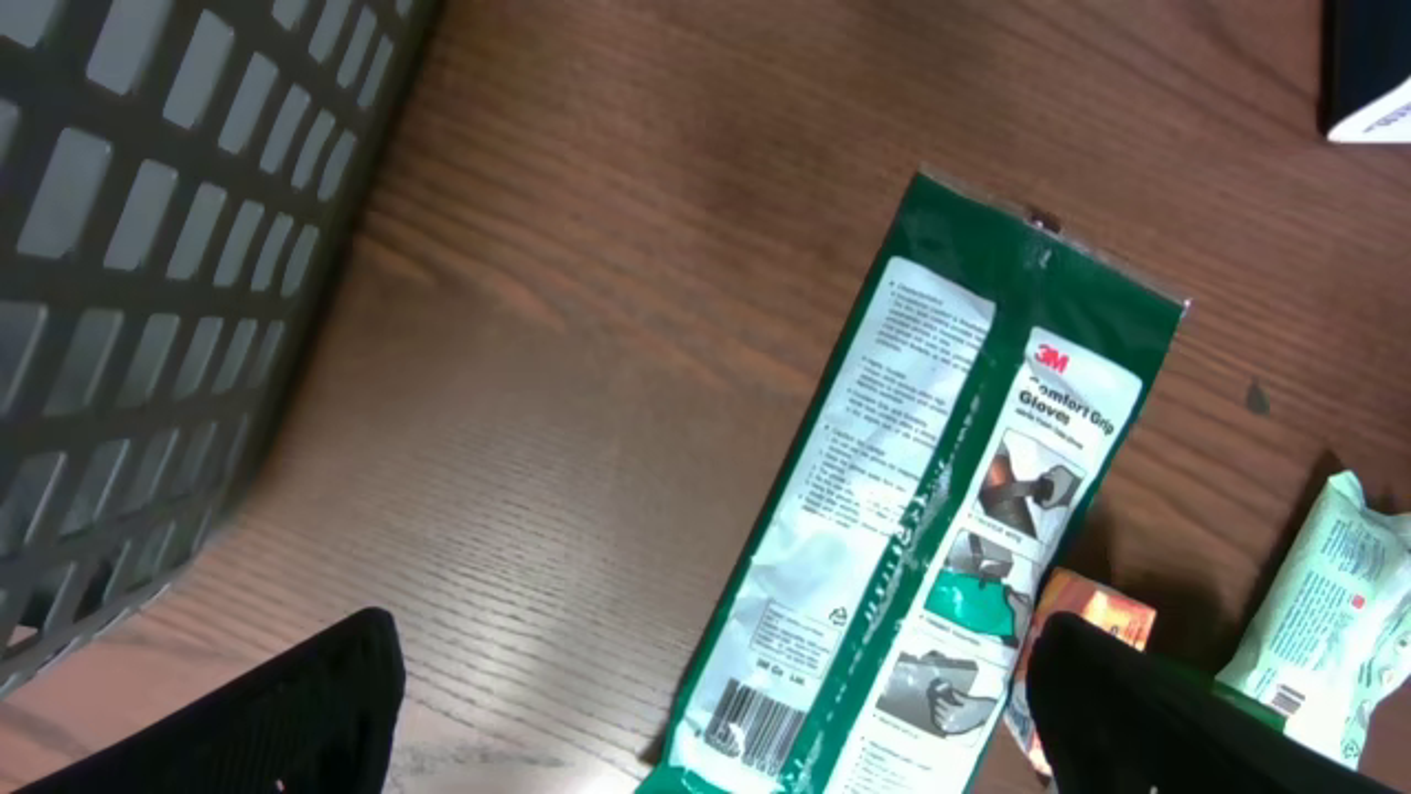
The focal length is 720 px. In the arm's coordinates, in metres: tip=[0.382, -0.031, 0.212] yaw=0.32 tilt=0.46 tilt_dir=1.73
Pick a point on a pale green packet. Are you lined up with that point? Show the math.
Pale green packet: pixel (1319, 662)
Going straight down, the gripper lands at: (666, 471)
Gap right in the image ≈ 0.284 m
Gap up in the image ≈ -0.080 m
Image right, in the arm's axes = (cos(yaw), sin(yaw)) = (cos(0.32), sin(0.32)) = (0.949, 0.315)
Image up, in the arm's axes = (-sin(yaw), cos(yaw)) = (-0.315, 0.949)
Move = gap right * image right + gap up * image up = 0.284 * (0.949, 0.315) + (-0.080) * (-0.315, 0.949) = (0.295, 0.014) m
Target = tip + move = (0.382, -0.031) + (0.295, 0.014) = (0.677, -0.017) m
Length of the move = sqrt(0.295^2 + 0.014^2) = 0.295 m
Lined up (within 0.02 m)? 0.295 >= 0.02, so no
